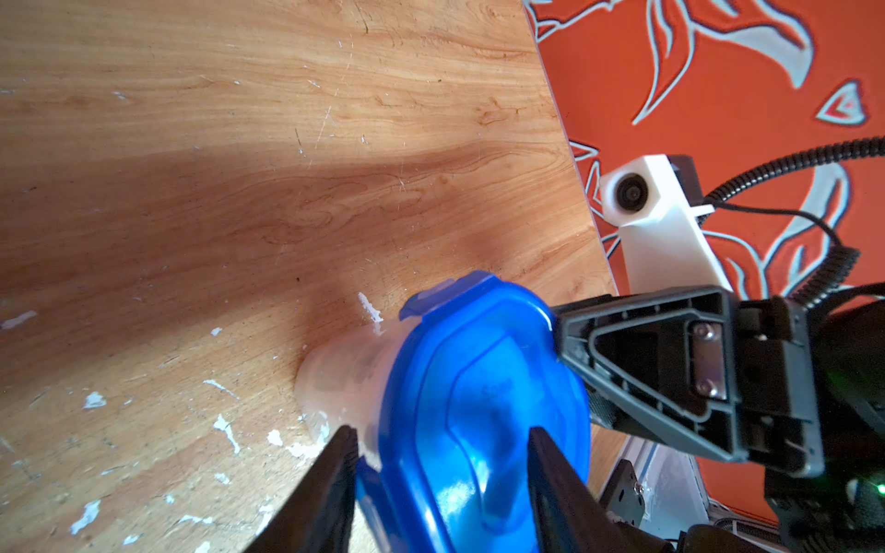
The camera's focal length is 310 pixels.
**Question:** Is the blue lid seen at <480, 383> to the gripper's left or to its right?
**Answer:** Right

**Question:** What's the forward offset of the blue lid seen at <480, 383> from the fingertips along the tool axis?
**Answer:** 0.8 cm

